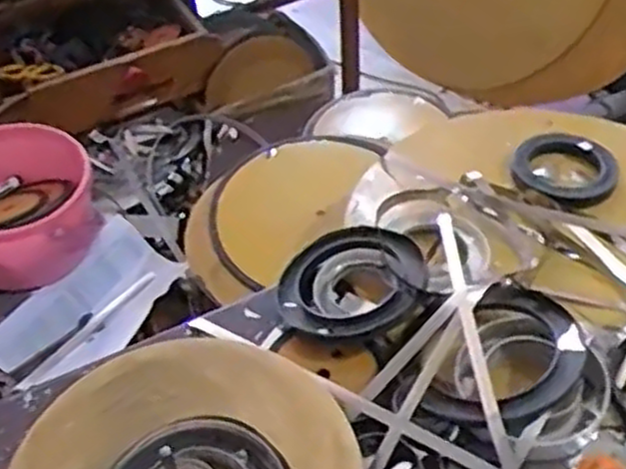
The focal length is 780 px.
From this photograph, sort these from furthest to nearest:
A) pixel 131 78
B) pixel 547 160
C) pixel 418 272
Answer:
1. pixel 131 78
2. pixel 547 160
3. pixel 418 272

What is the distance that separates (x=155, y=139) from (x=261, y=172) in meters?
0.26

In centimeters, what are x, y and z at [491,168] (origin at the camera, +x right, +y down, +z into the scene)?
(21.4, -7.9, 93.7)

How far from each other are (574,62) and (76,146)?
1275 millimetres

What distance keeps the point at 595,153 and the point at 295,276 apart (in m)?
0.40

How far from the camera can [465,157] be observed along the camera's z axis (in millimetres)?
947

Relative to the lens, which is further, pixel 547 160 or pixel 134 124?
pixel 134 124

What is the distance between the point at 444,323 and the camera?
718mm

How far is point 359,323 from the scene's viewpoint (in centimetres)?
74.2

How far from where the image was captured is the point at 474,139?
0.95 metres

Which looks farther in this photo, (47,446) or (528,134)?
(528,134)

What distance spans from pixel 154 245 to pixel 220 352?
523 millimetres

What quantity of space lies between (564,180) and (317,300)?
1.161 feet

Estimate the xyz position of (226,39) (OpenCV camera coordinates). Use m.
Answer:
(-0.143, -0.322, 1.283)

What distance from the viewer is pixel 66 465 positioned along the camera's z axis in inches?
25.77

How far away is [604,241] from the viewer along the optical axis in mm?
844

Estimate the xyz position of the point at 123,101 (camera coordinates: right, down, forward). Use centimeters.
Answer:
(-30.2, -21.3, 123.7)

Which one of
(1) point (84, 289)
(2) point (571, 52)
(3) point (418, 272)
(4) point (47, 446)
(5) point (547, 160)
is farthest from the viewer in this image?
(2) point (571, 52)

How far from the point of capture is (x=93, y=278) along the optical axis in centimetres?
106.9

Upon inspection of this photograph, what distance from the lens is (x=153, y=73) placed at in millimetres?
1231

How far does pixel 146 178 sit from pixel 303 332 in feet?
1.71

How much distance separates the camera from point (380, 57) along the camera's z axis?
2.25 meters

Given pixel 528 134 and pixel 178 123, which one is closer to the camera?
pixel 528 134
